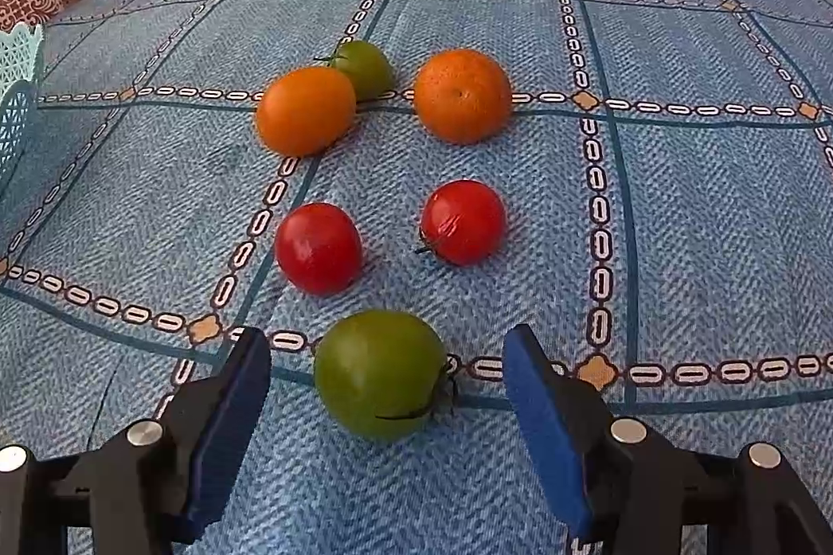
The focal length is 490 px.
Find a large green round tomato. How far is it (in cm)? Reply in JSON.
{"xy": [378, 373], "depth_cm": 11.2}
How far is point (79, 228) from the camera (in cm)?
19.0
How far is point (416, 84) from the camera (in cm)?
19.3
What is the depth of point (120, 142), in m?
0.230
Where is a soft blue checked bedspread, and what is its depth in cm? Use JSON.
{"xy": [750, 203], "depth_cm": 15.6}
